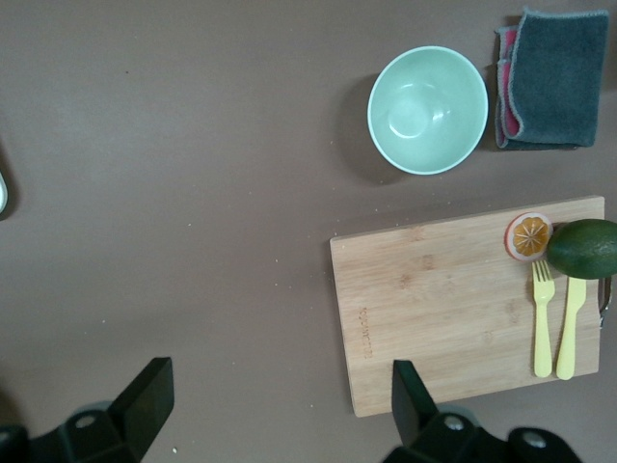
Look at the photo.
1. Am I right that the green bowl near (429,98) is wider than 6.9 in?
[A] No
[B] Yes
[A]
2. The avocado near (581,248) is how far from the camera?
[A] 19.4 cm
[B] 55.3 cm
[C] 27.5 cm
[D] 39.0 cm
[D]
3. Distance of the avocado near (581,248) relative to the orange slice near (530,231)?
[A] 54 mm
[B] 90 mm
[A]
